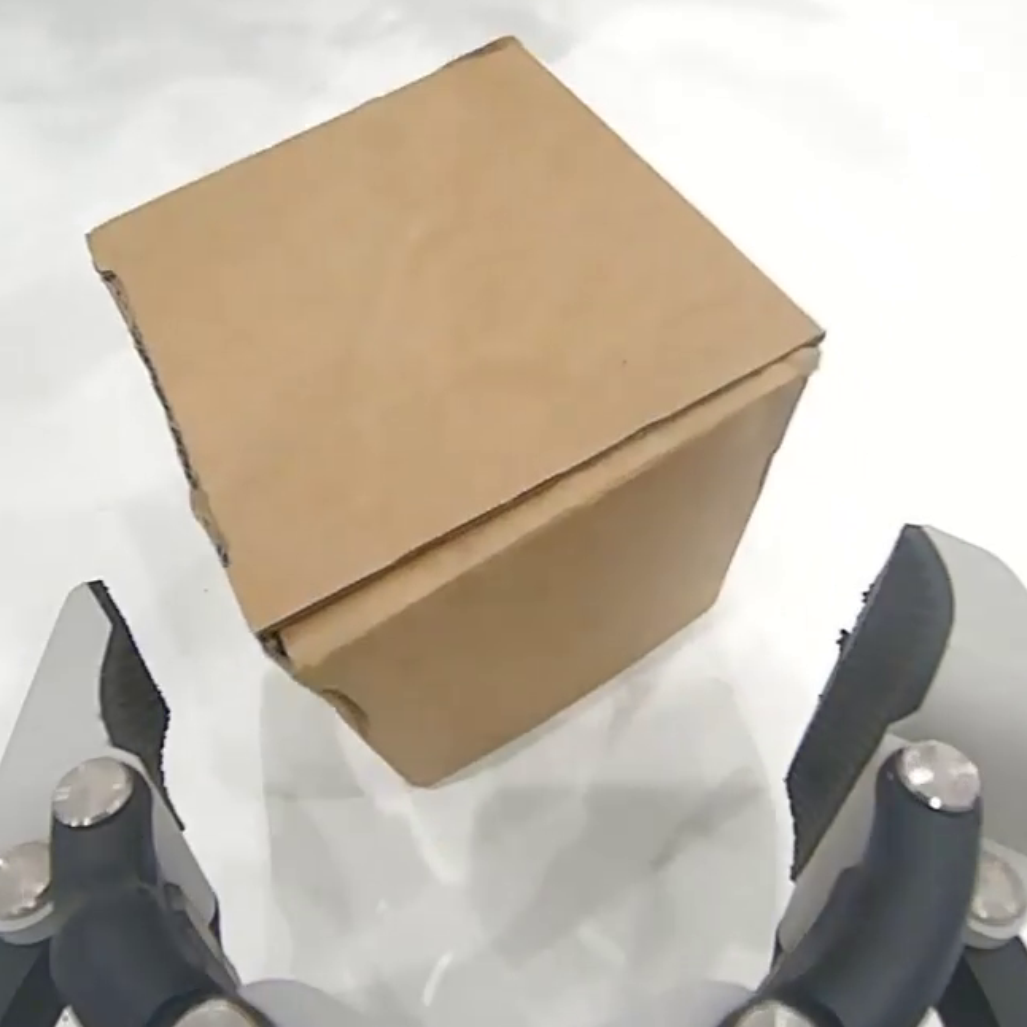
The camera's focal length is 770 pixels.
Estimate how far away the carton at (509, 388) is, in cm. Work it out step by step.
Real size ≈ 8.1 cm
Opposite edges: (206, 533), (759, 270)
Size in pixels = √((759 − 206)² + (533 − 270)²) = 612 px
Distance from the camera = focal length × real size ÷ size in pixels = 770 × 8.1 ÷ 612 = 10.2 cm
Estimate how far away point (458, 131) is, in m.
0.124
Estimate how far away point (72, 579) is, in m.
0.193
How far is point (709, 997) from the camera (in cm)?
5.8
